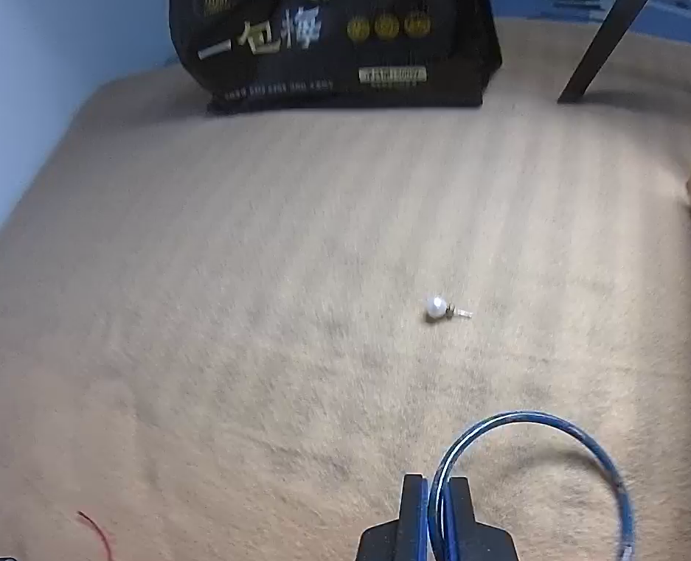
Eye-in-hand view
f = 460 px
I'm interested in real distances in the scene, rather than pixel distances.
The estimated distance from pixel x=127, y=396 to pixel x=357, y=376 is 12.7 cm.
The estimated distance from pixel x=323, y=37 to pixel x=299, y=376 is 23.0 cm.
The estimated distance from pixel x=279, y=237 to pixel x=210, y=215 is 6.4 cm.
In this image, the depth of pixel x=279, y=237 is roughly 24.3 cm.
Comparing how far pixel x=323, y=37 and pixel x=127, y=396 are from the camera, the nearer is pixel x=127, y=396.
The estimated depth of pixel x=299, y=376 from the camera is 18.6 cm.
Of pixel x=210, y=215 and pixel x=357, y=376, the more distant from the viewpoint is pixel x=210, y=215.
